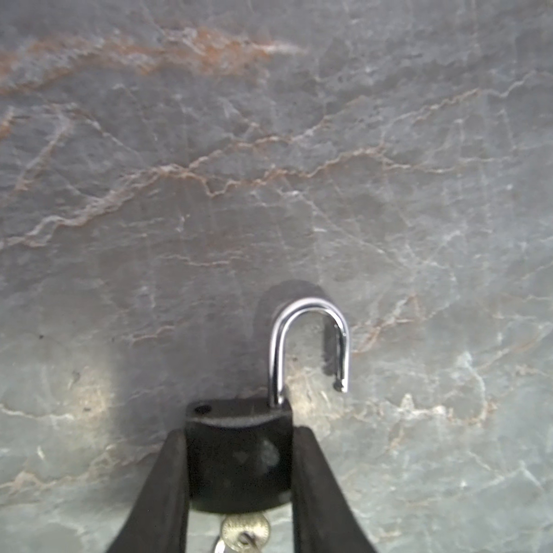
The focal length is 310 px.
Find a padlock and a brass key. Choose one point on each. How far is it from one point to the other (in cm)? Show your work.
Padlock: at (237, 460), depth ≈ 8.6 cm
Brass key: at (244, 531), depth ≈ 9.9 cm
Offset across the image ≈ 2.9 cm
Depth offset = 9.9 - 8.6 = 1.3 cm
Straight-line distance = √(offset across the image² + depth offset²) = √(2.9² + 1.3²) = 3.2 cm
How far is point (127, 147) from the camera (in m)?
0.09
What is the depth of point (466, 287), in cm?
10.7
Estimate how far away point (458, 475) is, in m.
0.12
